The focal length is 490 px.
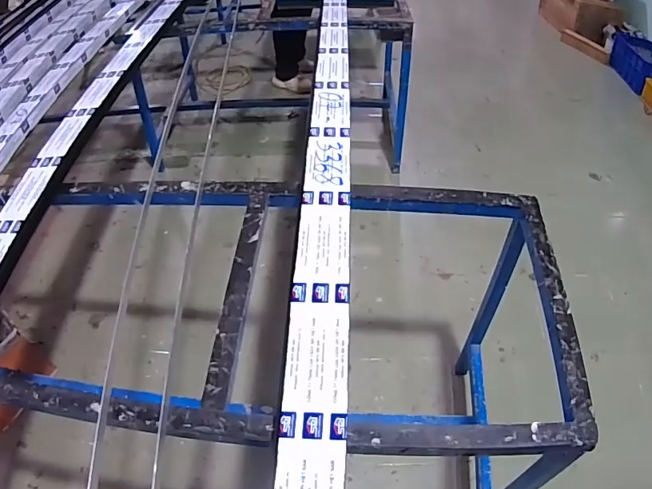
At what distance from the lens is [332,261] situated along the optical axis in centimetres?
90.4

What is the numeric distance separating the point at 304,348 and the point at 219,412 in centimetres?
17.4

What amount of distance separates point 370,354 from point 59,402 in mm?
1177

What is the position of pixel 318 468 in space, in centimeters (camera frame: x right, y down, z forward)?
(-0.8, 31.3, 63.6)

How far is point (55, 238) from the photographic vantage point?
202.5cm

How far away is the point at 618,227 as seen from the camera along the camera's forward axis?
2.049m

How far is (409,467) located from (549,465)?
67.3 centimetres

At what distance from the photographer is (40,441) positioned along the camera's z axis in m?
1.432

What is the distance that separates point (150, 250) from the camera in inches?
81.37

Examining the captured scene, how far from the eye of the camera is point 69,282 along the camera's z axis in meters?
1.934

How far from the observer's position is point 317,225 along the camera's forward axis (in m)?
0.963

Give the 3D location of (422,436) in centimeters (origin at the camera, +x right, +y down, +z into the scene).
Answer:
(15.3, 29.9, 71.7)

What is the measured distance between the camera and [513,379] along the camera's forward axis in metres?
1.569

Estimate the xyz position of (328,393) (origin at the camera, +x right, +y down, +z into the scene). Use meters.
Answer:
(0.005, 0.226, 0.721)

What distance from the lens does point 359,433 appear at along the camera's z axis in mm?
719
